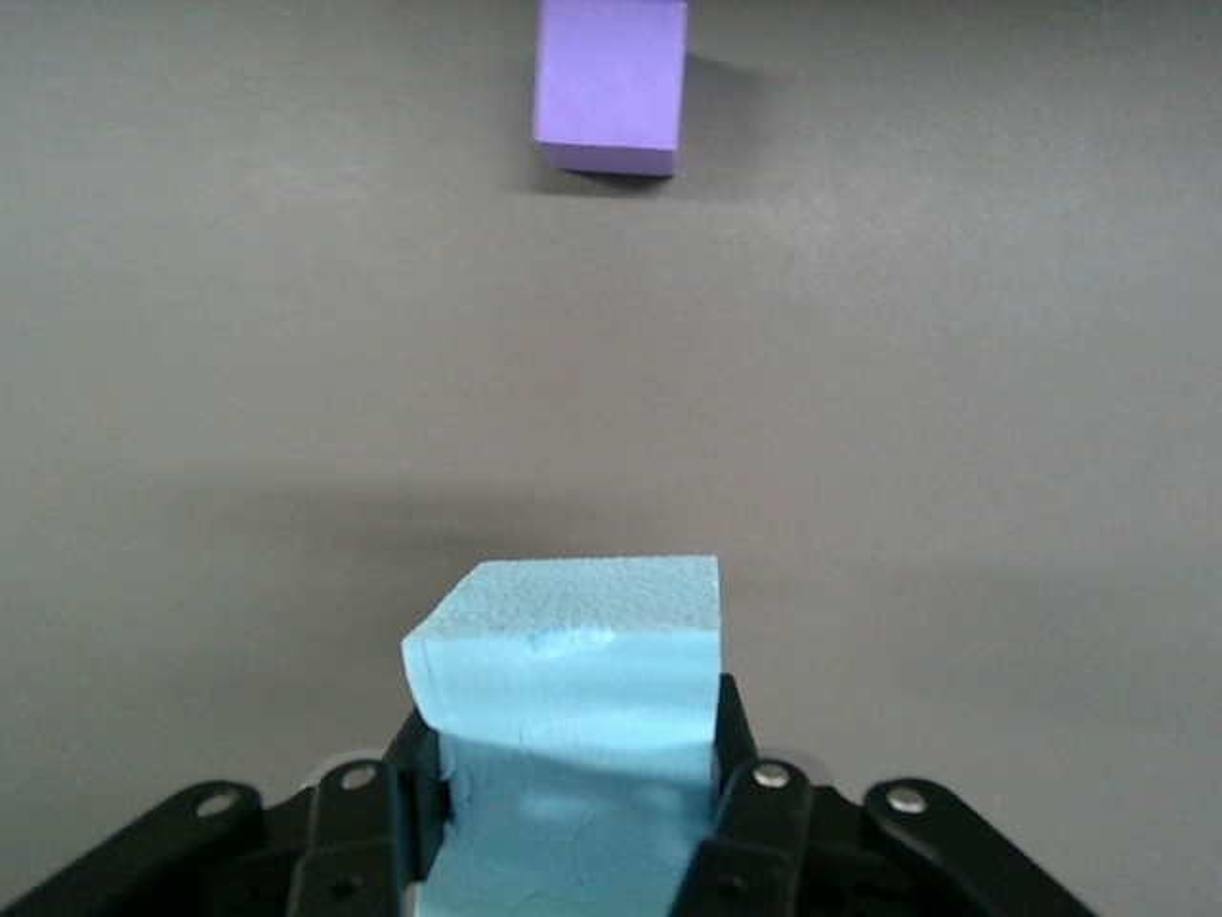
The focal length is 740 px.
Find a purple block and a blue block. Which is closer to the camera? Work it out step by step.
Purple block: pixel (608, 71), depth ≈ 31.1 cm
Blue block: pixel (562, 677), depth ≈ 14.8 cm
Compare the depths: 14.8 < 31.1
Closer: blue block
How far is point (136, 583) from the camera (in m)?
0.44
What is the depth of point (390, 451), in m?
0.41
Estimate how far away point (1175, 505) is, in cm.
38.4
